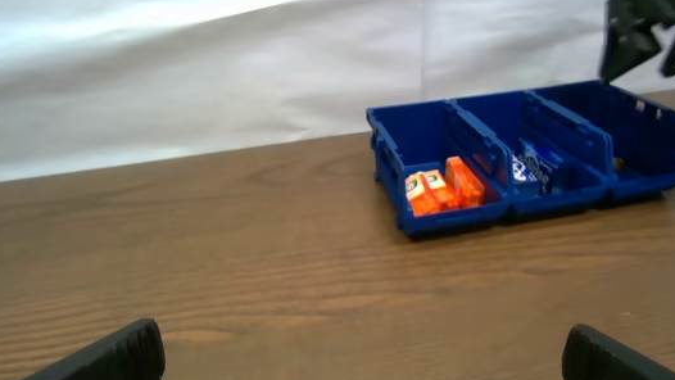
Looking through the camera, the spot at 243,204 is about 48 centimeters away.
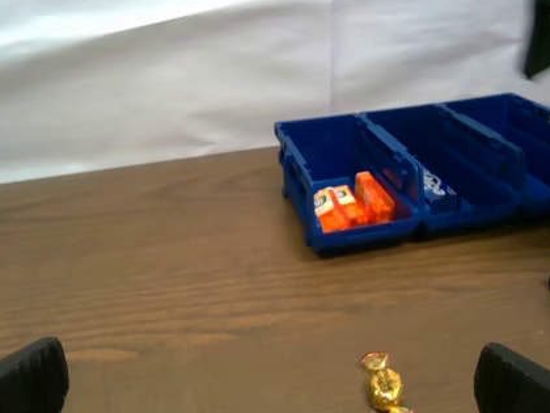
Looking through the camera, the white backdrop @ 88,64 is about 52 centimeters away.
